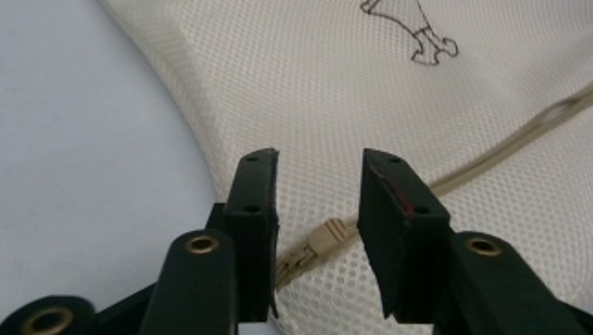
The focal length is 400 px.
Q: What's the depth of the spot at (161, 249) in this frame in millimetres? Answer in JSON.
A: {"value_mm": 168}
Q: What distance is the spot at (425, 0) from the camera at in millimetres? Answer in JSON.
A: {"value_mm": 331}
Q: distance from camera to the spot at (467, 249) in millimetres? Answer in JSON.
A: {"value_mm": 72}
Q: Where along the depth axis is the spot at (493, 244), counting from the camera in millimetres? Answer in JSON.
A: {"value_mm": 74}
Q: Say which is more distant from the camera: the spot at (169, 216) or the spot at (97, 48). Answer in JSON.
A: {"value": "spot at (97, 48)"}
